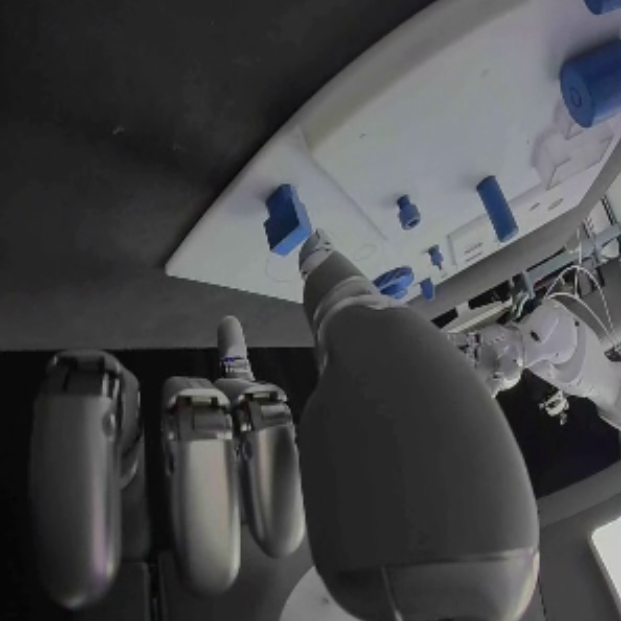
- Say the depth of the spot at [147, 300]. Round it. Reply in plain English.
- 8 inches or so.
- Check whether the distance from the camera to the spot at [350, 193] exceeds 14 inches. Reply YES or NO.
- NO
- Can you tell me whether the spot at [525, 178] or the spot at [88, 187] is closer to the camera? Reply in plain English.
- The spot at [88, 187] is closer.
- What is the distance between the camera and the spot at [187, 84]? Round it. Reply in plain English.
- 3 inches from the camera.
